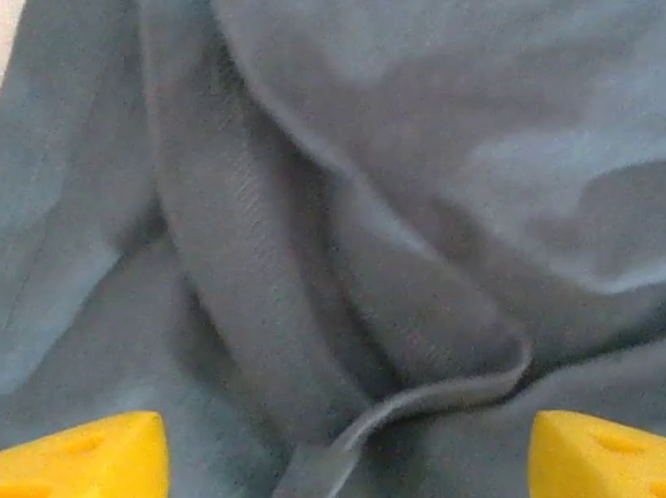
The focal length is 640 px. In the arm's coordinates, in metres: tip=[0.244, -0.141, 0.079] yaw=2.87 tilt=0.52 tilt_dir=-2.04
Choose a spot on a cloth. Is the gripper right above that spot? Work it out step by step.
Cloth: pixel (411, 132)
Where the gripper would land: (318, 368)
Gap right in the image ≈ 0.022 m
Gap up in the image ≈ 0.055 m
Image right, in the arm's axes = (cos(yaw), sin(yaw)) = (cos(2.87), sin(2.87)) = (-0.963, 0.268)
Image up, in the arm's axes = (-sin(yaw), cos(yaw)) = (-0.268, -0.963)
Move = gap right × image right + gap up × image up = 0.022 × (-0.963, 0.268) + 0.055 × (-0.268, -0.963) = (-0.036, -0.047) m
Goal = tip + move = (0.244, -0.141) + (-0.036, -0.047) = (0.208, -0.188) m
Length of the move = √((-0.036)² + (-0.047)²) = 0.059 m
Lined up (within 0.02 m)? 0.059 ≥ 0.02, so no
